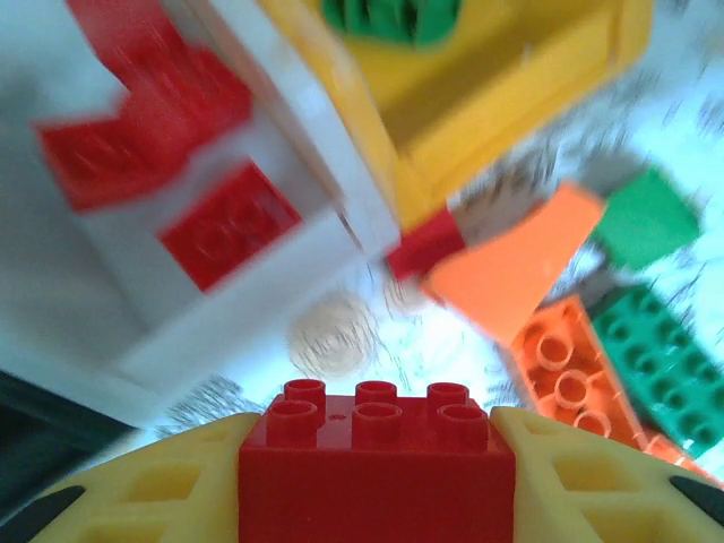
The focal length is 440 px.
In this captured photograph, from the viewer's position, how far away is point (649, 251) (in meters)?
0.17

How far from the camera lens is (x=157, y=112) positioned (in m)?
0.17

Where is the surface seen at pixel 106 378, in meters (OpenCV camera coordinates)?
(-0.084, 0.034, 0.142)

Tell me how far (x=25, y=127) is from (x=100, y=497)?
20.7 cm

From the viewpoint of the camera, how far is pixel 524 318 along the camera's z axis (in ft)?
0.52

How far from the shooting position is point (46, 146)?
16.8 centimetres

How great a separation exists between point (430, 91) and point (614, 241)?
0.331 feet

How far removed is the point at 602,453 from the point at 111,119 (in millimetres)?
195

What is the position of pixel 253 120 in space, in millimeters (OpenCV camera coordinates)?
(-49, -67, 194)

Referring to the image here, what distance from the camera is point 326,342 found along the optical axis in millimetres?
191

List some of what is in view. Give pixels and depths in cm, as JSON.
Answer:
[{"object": "white bin", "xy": [225, 328], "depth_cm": 15.5}]

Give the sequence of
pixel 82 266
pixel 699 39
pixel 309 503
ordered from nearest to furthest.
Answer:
pixel 309 503
pixel 82 266
pixel 699 39

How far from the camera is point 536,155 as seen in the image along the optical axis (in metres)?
0.20

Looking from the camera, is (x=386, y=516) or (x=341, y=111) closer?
(x=386, y=516)

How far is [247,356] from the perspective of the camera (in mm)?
192

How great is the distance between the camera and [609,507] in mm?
56

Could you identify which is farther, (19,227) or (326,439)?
(19,227)

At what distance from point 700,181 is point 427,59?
0.438 ft
